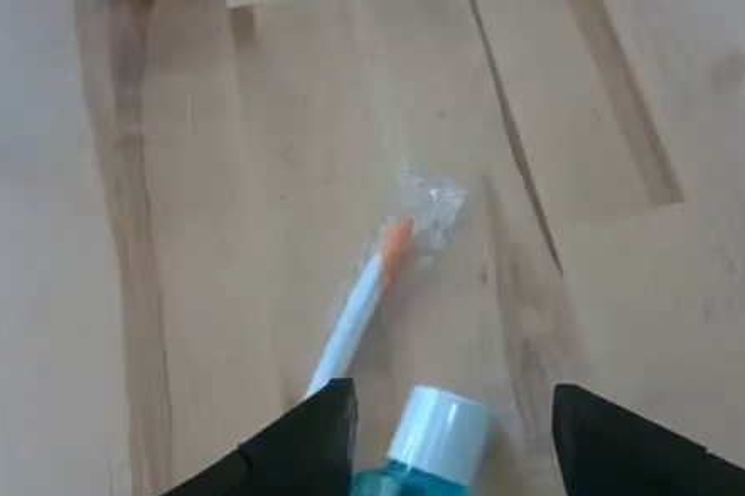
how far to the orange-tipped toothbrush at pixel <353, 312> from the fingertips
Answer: 5.3 centimetres
